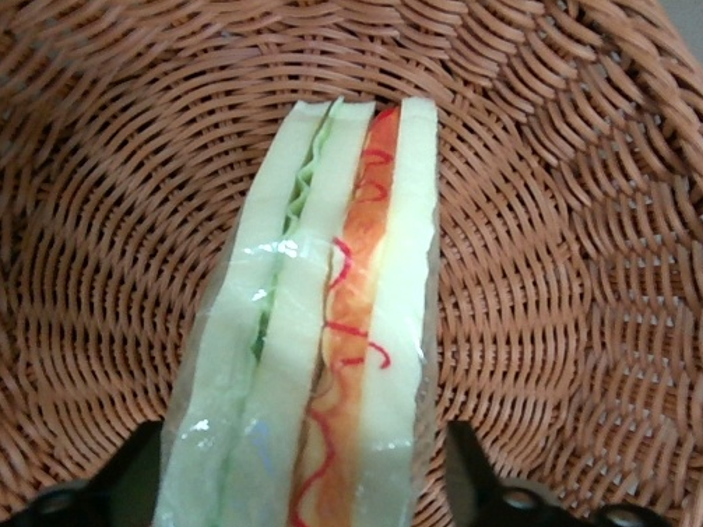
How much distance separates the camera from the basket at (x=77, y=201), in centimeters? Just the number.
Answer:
19.6
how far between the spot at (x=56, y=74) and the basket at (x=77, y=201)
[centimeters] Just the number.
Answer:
4.8
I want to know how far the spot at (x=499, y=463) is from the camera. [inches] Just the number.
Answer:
8.5
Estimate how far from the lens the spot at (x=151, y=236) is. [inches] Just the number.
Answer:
8.1
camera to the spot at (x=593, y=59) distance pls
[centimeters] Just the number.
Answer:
15.3
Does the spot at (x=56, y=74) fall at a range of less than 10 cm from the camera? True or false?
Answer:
false
